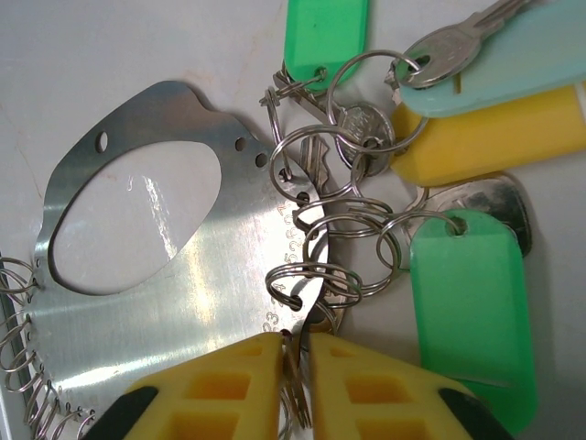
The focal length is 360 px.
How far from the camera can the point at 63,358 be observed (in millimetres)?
158

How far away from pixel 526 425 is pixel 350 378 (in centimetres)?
3.4

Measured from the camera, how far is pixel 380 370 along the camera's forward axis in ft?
0.233

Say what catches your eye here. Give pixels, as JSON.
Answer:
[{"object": "small wire ring", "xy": [293, 390]}]

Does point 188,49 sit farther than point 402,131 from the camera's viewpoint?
Yes

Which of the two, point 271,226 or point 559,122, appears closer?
point 559,122

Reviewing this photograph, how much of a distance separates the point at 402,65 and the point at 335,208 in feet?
0.119

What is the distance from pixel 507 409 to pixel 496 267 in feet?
0.090

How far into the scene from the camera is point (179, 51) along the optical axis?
0.409 feet

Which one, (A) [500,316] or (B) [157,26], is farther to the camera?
(B) [157,26]

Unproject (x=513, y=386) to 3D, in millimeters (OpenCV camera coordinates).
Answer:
(43, 32, 69)

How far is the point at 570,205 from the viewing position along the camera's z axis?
70mm

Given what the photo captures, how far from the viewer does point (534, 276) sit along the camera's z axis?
73 millimetres

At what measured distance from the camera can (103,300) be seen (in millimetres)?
145

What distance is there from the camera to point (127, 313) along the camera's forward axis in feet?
0.450

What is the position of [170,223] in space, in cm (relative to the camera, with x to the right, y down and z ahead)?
(-4.3, 0.1, 12.7)

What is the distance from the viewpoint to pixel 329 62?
0.298 ft

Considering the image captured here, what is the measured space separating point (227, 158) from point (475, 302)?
0.078 m
